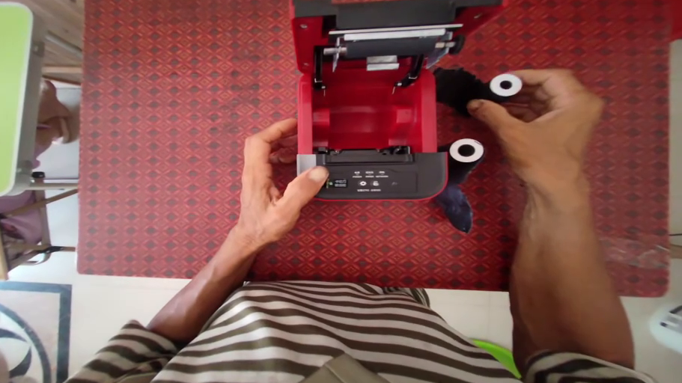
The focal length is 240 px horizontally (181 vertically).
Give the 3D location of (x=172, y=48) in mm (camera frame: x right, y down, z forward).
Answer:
(-221, -251, 270)

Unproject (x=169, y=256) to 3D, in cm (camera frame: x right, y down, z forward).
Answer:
(-22.4, 11.5, 28.1)

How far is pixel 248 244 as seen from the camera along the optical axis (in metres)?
0.22

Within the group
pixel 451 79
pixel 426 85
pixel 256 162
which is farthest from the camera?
pixel 451 79

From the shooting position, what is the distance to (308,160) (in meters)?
0.20

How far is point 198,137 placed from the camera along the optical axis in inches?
11.05

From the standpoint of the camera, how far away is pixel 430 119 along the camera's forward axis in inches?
8.95

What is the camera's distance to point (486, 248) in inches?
13.38

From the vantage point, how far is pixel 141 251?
0.28 meters

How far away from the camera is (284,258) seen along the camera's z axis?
11.88 inches

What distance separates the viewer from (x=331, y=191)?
8.07 inches

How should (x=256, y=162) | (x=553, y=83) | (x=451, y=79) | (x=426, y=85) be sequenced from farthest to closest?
(x=451, y=79) → (x=553, y=83) → (x=426, y=85) → (x=256, y=162)

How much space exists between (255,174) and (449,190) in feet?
0.69

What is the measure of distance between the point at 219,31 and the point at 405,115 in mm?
285

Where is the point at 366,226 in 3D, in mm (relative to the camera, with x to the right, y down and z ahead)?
(29, 57, 316)

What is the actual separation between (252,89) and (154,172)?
195mm

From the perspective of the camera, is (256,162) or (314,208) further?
(314,208)

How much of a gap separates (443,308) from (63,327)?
1990 millimetres

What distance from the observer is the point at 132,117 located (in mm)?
267

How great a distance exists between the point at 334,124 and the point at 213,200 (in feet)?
0.64

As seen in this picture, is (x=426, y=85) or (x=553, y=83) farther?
(x=553, y=83)

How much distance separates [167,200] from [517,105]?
0.45 meters
